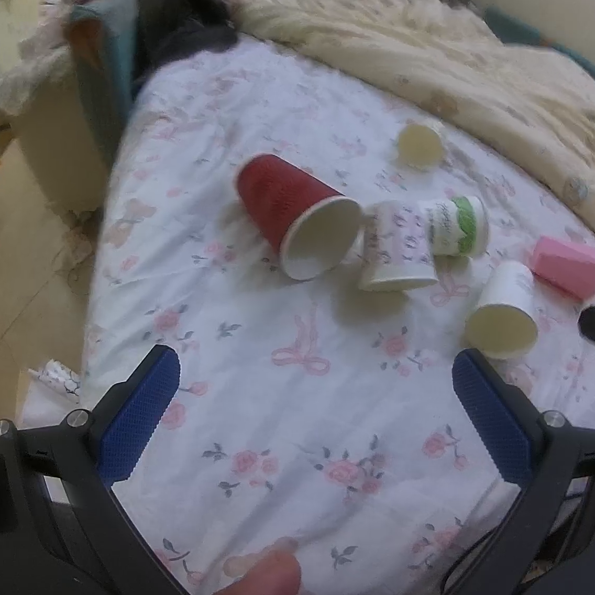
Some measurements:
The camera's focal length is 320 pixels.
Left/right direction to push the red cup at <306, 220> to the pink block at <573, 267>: right.
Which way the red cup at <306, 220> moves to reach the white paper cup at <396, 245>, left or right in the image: right.
